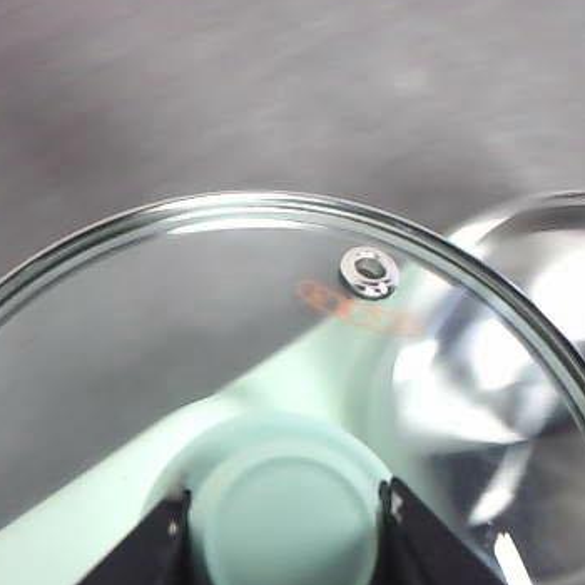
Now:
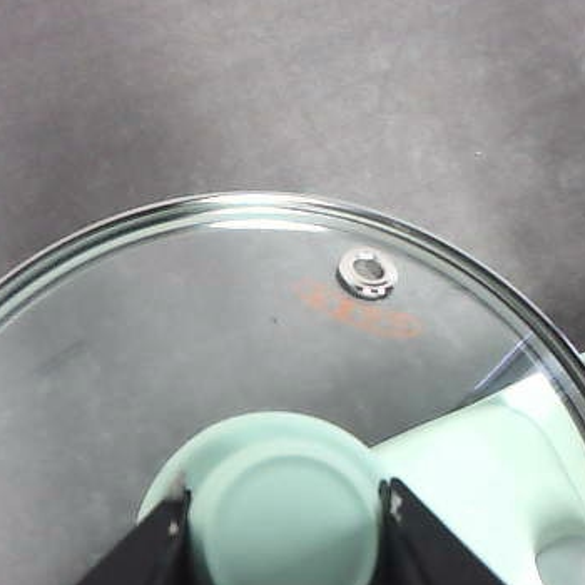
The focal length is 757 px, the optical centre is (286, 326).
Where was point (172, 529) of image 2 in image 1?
on the gripper
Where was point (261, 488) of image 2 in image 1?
moved
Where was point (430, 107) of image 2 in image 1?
[166, 93]
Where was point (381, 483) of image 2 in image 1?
on the gripper
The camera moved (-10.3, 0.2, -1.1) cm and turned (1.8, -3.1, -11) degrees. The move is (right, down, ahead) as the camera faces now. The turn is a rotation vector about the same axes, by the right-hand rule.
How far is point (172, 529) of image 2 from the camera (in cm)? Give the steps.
Same point in image 1: it moves with the camera, so can't triangulate
Depth ~ 10.3 cm
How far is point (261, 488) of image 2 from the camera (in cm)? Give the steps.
Same point in image 1: it moved, so can't triangulate
Depth ~ 10.8 cm
